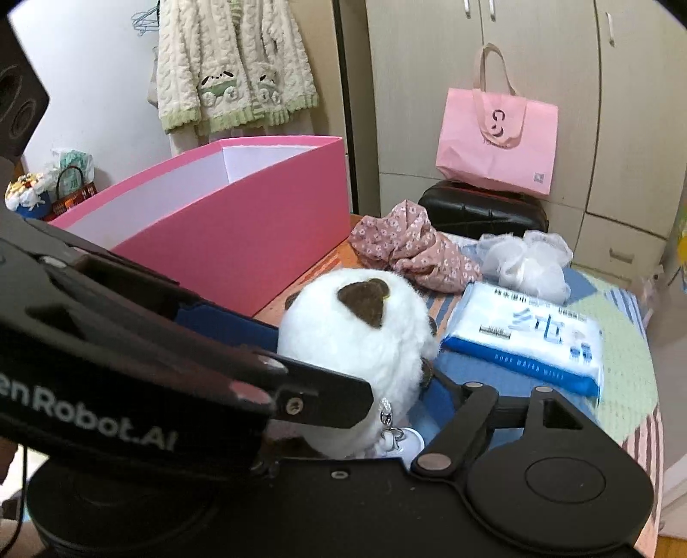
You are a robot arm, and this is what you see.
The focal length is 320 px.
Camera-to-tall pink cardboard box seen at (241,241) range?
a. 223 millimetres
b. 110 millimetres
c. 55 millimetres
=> a. 223 millimetres
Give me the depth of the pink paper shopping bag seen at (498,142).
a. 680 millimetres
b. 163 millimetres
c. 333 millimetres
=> a. 680 millimetres
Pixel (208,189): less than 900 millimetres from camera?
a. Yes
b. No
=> a. Yes
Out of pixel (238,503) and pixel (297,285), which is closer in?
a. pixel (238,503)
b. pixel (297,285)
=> a. pixel (238,503)
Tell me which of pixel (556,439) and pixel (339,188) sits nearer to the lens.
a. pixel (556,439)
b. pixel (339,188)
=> a. pixel (556,439)
